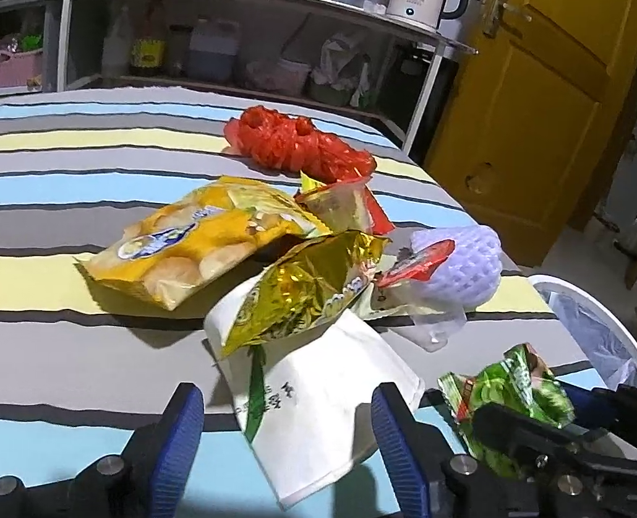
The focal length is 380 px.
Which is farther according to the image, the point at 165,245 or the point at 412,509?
the point at 165,245

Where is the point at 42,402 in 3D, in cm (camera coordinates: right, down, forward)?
(-10.4, 5.3, 10.9)

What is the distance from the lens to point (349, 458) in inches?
4.53

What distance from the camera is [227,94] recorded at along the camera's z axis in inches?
46.55

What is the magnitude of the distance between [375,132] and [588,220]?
2860 millimetres

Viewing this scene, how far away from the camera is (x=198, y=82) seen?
1115 millimetres

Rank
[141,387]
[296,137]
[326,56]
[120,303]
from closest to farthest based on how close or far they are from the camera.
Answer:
[141,387] < [120,303] < [296,137] < [326,56]

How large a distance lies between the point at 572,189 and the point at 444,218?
145.6 centimetres

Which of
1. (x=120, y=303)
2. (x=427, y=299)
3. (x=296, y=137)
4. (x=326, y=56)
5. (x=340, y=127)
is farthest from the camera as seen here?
(x=326, y=56)

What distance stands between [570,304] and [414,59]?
119.6cm

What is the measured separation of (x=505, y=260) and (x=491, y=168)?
107.7 cm

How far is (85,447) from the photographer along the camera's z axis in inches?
4.04

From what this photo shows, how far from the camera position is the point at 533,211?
1.40 meters

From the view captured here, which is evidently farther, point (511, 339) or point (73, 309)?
point (511, 339)

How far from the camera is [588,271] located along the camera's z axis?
190.2cm

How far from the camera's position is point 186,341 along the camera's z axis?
0.516 ft

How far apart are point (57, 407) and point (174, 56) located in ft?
4.21

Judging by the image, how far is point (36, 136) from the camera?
11.21 inches

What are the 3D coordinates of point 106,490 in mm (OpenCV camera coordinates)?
(-43, 47, 58)

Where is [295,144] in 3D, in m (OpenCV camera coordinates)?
(-0.018, -0.096, 0.310)

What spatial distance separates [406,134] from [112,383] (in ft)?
3.59

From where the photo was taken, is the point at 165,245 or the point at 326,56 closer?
the point at 165,245

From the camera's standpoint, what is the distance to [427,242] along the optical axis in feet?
0.76
